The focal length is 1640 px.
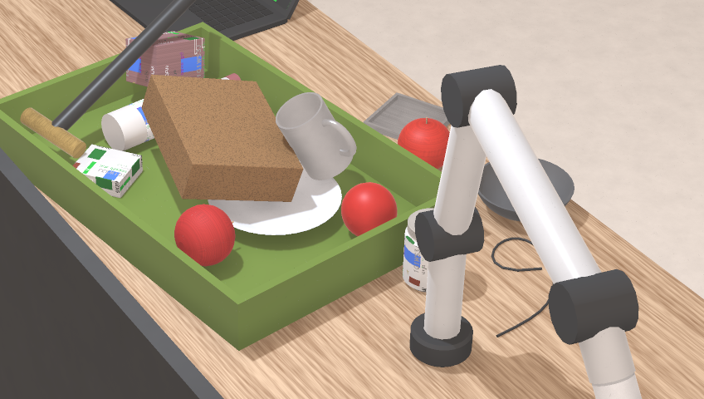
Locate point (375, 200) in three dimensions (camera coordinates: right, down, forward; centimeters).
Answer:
(3.2, 0.2, 222.7)

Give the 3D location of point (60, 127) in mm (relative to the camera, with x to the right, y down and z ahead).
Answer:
(-422, -104, 2377)

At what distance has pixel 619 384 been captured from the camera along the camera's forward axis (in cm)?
156.3

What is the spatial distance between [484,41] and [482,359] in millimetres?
2530

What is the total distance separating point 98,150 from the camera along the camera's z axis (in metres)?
2.38

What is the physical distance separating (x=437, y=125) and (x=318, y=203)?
21.4cm

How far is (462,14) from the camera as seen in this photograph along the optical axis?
4.64 meters

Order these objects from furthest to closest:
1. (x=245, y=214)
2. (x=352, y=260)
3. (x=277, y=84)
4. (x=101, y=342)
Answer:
(x=277, y=84) > (x=245, y=214) > (x=352, y=260) > (x=101, y=342)

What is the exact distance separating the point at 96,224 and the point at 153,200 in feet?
0.36

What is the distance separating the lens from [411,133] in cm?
238.1

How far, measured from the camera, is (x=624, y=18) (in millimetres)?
4649

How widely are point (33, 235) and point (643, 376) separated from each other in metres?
0.77

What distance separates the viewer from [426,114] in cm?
254.4

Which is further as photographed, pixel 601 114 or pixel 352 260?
pixel 601 114

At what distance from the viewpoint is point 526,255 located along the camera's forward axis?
2.26 m

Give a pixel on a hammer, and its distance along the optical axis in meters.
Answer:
(100, 85), 2.407 meters

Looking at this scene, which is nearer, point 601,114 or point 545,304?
point 545,304

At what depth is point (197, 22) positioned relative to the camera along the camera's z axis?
2745 mm
